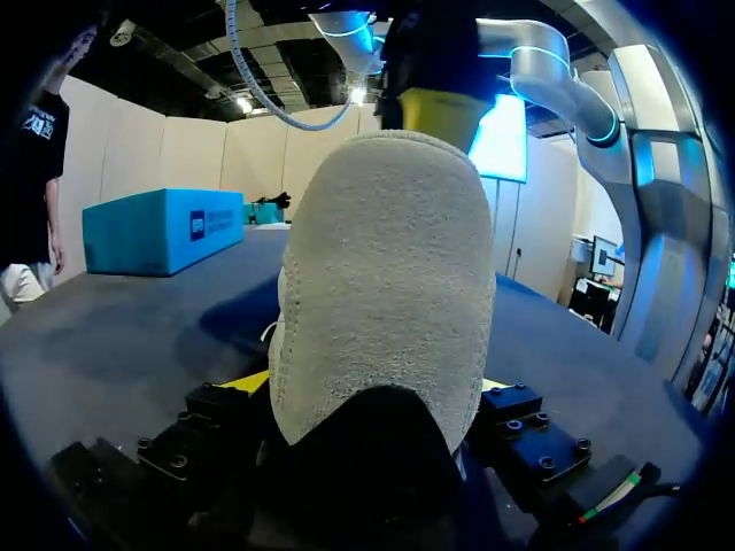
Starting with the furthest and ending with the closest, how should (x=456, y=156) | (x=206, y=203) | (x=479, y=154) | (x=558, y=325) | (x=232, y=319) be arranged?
(x=479, y=154) > (x=206, y=203) > (x=558, y=325) > (x=232, y=319) > (x=456, y=156)

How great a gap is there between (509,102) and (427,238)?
1.852 m

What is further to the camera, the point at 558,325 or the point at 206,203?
the point at 206,203

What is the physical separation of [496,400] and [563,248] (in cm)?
294.2

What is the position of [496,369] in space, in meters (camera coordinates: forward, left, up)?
(0.165, -0.105, -0.070)

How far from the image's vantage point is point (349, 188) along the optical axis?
0.068m

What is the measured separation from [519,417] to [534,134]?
437.4 centimetres

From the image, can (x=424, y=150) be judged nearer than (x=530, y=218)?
Yes

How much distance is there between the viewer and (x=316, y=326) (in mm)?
71

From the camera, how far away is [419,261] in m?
0.069

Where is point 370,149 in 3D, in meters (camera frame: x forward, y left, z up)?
(0.065, -0.001, 0.039)

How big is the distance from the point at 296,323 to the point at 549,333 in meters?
0.288

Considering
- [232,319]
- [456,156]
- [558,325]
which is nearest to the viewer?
[456,156]

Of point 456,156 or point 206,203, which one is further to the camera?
point 206,203

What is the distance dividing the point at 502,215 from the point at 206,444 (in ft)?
8.298

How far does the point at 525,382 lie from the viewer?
14.6 centimetres

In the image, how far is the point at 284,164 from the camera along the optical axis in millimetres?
2193

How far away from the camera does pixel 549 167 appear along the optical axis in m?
1.805

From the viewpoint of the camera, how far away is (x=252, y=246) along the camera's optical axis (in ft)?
1.824

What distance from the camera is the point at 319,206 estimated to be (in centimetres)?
7.0

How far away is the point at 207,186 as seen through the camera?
211.2cm

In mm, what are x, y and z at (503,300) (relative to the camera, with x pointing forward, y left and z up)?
(327, -210, -29)

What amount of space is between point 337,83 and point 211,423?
542.0cm
